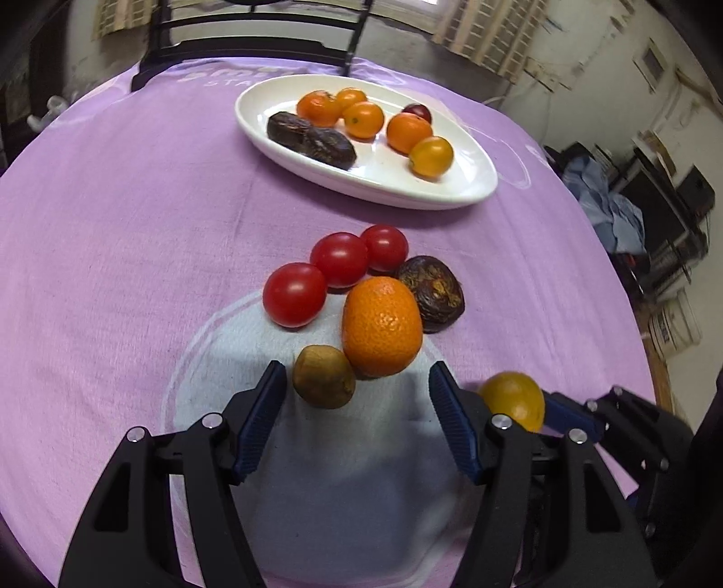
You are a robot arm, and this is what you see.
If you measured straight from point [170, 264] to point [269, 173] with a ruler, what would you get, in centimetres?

9.9

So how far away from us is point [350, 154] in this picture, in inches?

7.1

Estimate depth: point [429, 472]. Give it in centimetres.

11.5

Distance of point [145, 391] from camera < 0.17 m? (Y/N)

Y.

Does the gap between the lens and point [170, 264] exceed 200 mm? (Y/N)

N.

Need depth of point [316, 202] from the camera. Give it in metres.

0.181

